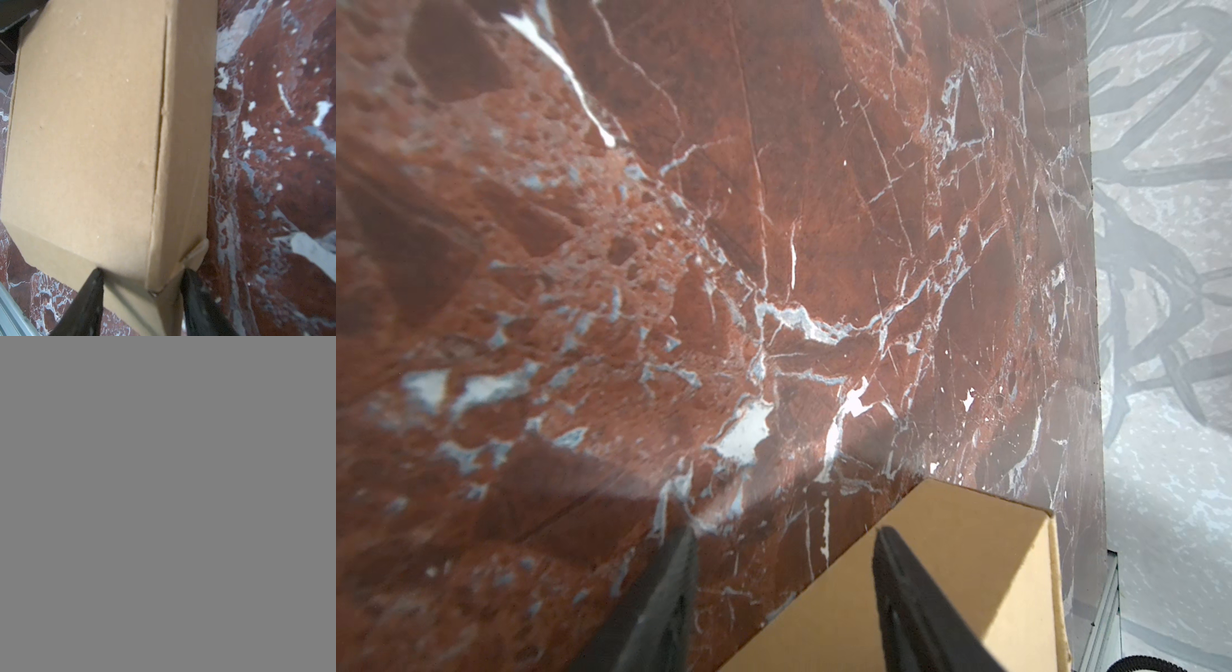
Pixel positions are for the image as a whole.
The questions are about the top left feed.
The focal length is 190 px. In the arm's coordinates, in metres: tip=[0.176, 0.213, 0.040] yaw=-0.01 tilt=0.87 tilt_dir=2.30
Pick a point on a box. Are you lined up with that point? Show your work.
Box: pixel (87, 130)
Going straight down, the gripper lands at: (138, 277)
Offset right in the picture ≈ -0.016 m
Offset up in the picture ≈ 0.069 m
Picture right, in the arm's axes = (cos(yaw), sin(yaw)) = (cos(-0.01), sin(-0.01)) = (1.000, -0.010)
Picture up, in the arm's axes = (-sin(yaw), cos(yaw)) = (0.010, 1.000)
Move = offset right × picture right + offset up × picture up = -0.016 × (1.000, -0.010) + 0.069 × (0.010, 1.000) = (-0.015, 0.069) m
New position = tip + move = (0.176, 0.213) + (-0.015, 0.069) = (0.161, 0.282) m
Distance to move = √((-0.015)² + 0.069²) = 0.071 m
Lined up (within 0.02 m)? 0.071 ≥ 0.02, so no
